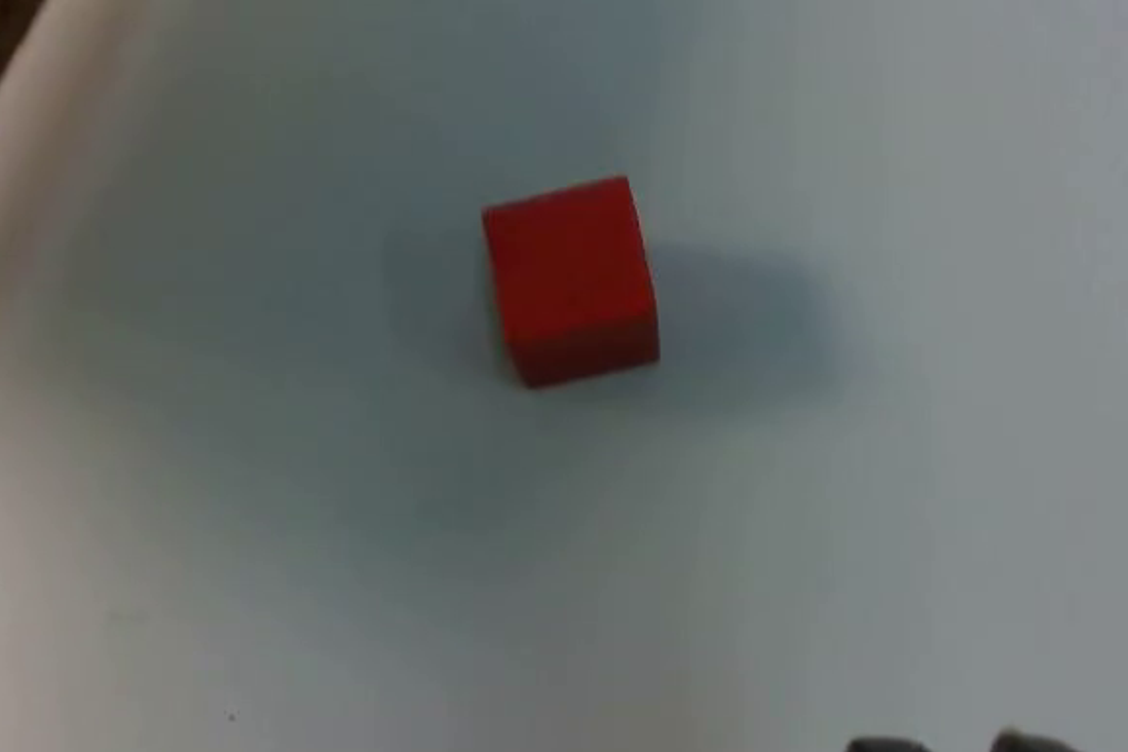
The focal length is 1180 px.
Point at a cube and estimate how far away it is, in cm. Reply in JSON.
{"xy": [575, 300], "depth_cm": 37.6}
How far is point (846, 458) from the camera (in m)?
0.398
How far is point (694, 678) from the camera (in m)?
0.386
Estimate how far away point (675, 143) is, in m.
0.441
